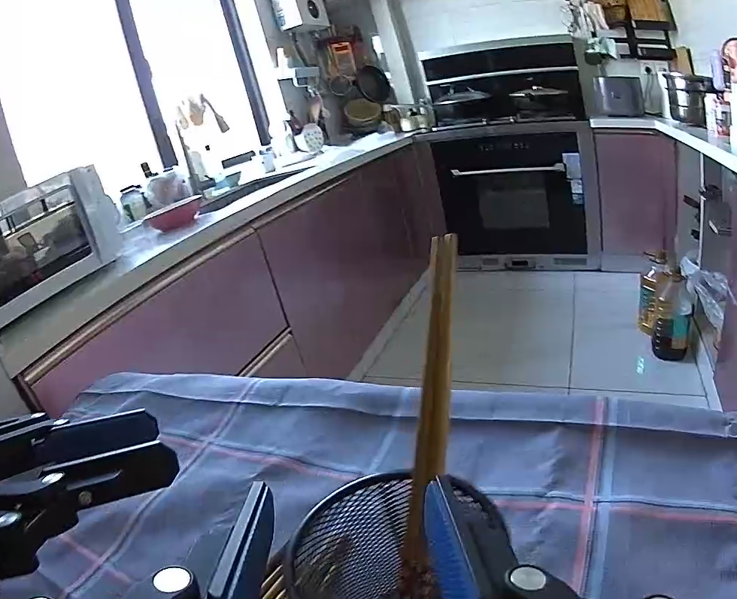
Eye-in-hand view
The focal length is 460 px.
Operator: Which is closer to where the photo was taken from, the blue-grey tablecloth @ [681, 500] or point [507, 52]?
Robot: Pretty sure it's the blue-grey tablecloth @ [681, 500].
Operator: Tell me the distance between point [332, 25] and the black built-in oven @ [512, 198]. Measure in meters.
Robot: I'd say 1.59 meters.
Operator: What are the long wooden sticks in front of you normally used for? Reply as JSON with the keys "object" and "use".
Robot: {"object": "chopsticks", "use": "picking up and eating food"}
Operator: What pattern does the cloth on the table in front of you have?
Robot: Checked, with pink and light blue lines
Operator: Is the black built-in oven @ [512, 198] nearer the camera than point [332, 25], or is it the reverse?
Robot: The black built-in oven @ [512, 198] is in front.
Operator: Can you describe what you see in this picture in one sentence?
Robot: Your gripper is over a cloth-covered table with wooden chopsticks standing near a black mesh holder, and behind it is a kitchen with pink cabinets, a window and a black oven.
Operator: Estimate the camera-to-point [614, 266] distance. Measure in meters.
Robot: About 2.15 meters.
